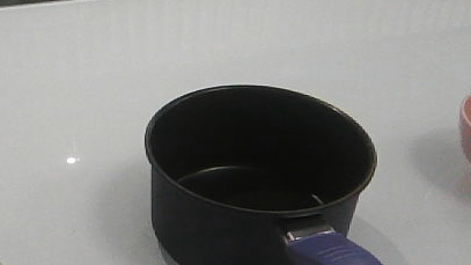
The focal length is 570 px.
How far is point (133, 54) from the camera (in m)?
0.729
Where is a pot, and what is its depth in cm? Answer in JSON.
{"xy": [263, 170], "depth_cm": 51.6}
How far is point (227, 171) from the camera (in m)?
0.525
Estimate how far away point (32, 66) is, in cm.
69.9
